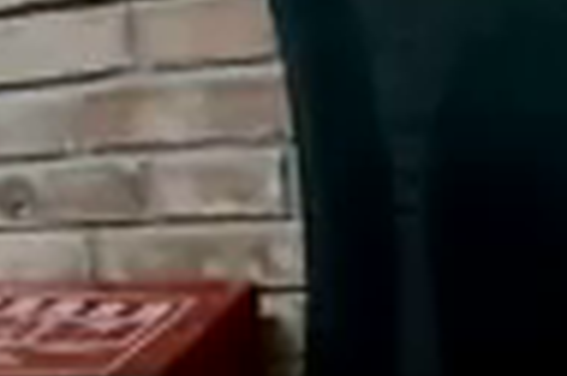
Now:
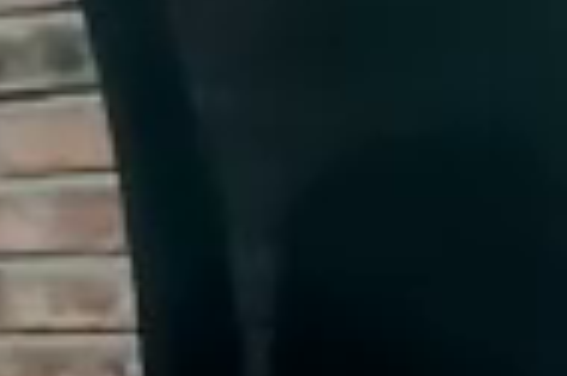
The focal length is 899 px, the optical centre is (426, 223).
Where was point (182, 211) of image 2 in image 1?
[339, 83]
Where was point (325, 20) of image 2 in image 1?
out of view
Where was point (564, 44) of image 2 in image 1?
out of view
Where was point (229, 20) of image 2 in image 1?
out of view
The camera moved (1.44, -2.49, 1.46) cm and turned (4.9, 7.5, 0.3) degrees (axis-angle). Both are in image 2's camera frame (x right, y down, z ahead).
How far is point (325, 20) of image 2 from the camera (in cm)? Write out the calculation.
In image 1: out of view, so can't triangulate
Depth ≈ 42.1 cm
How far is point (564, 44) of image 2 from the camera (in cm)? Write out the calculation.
In image 1: out of view, so can't triangulate
Depth ≈ 43.5 cm
